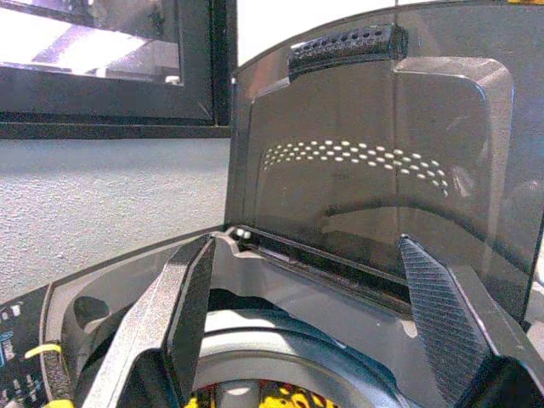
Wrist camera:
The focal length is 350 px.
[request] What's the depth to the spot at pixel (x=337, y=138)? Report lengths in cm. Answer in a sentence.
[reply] That's 39.1 centimetres.
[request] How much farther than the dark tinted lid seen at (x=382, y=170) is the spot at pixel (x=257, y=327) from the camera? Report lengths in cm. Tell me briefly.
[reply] 14.8 centimetres behind.
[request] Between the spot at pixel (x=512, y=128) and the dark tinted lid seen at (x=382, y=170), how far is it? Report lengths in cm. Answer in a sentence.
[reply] They're about 11.8 centimetres apart.
